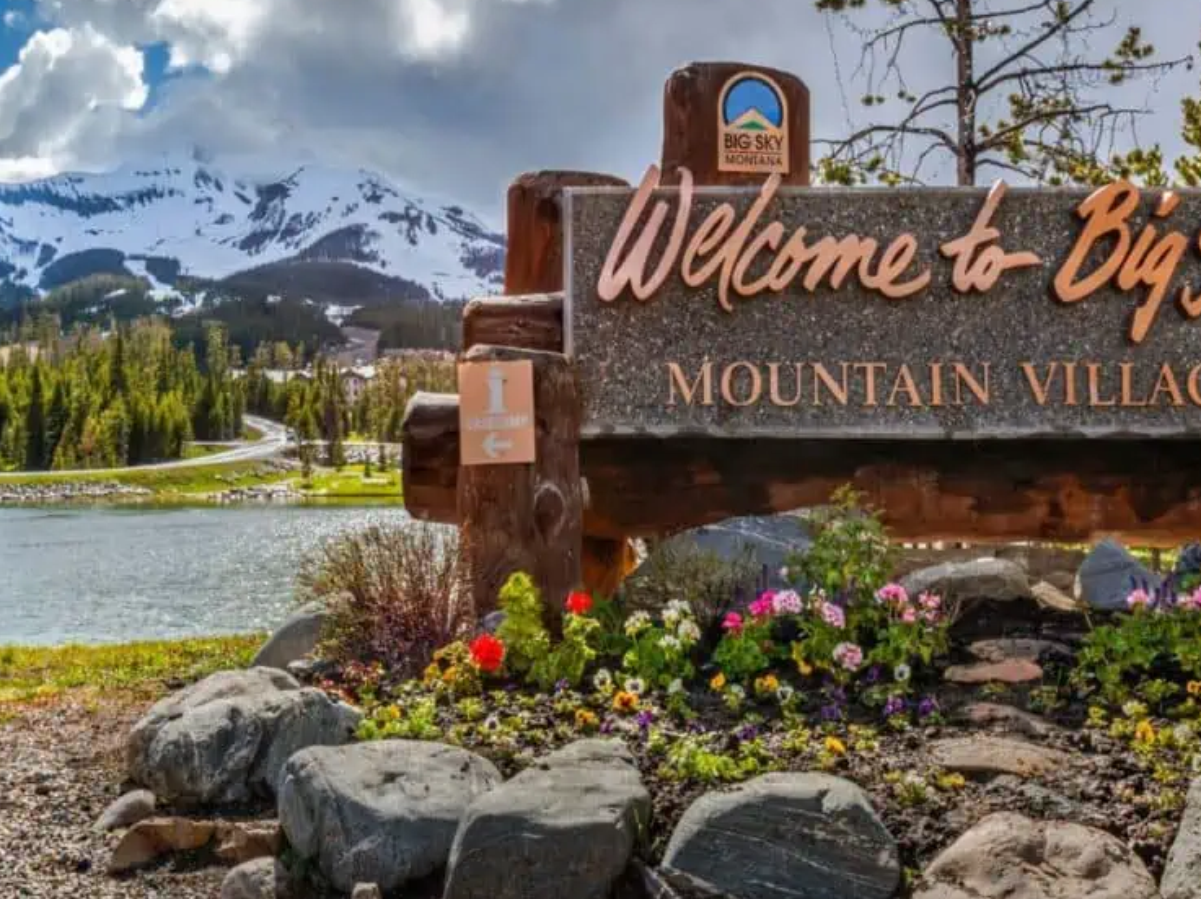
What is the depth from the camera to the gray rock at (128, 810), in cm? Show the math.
Edges: (93, 827), (156, 799)
True size across the view ≈ 31.1 cm
Apparent size = sqrt((156 - 93)^2 + (827 - 799)^2) = 69 px
Focal length ≈ 1200 px
Depth = focal length * true size / apparent size = 1200 * 31.1 / 69 = 540.9 cm
